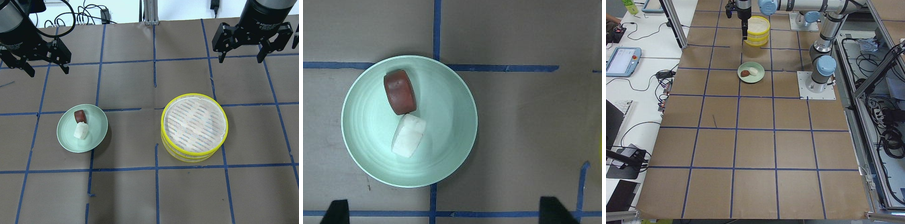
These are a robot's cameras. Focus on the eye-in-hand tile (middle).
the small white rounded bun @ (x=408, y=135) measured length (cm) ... 6.0
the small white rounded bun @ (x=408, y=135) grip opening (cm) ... 3.7
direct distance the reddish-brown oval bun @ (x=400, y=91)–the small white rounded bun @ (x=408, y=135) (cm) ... 6.2
